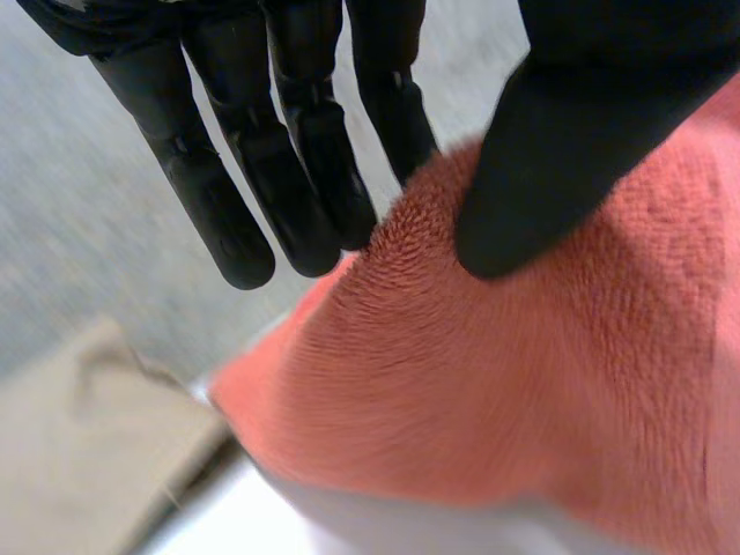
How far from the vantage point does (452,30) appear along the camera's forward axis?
0.701 meters

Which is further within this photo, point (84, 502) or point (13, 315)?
point (13, 315)

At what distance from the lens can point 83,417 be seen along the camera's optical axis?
1.007ft

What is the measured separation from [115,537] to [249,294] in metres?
0.359

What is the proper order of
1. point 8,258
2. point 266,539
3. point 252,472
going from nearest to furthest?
point 266,539 < point 252,472 < point 8,258

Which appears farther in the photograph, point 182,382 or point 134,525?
point 182,382

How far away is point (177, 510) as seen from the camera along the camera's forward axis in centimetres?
28.0

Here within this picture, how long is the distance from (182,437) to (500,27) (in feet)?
2.488

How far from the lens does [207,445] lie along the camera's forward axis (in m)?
0.291

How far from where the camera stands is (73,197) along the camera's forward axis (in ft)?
1.682

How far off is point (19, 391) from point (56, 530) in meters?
0.118

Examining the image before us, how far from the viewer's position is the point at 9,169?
0.487 metres

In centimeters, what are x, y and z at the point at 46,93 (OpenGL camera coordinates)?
(-35.8, 20.8, -49.6)

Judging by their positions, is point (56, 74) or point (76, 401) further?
point (56, 74)

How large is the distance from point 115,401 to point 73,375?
4.5cm

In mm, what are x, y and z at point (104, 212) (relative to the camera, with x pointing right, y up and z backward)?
(-311, 81, -526)

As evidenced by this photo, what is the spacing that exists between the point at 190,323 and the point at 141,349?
0.063 meters

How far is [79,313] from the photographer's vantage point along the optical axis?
0.522 metres

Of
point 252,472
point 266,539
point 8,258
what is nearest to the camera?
point 266,539

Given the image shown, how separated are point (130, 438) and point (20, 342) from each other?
1.023ft

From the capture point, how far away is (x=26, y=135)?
49.1 cm

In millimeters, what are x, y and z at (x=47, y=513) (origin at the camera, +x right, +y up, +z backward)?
(-198, -142, -275)

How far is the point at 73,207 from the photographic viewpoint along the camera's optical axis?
0.513m
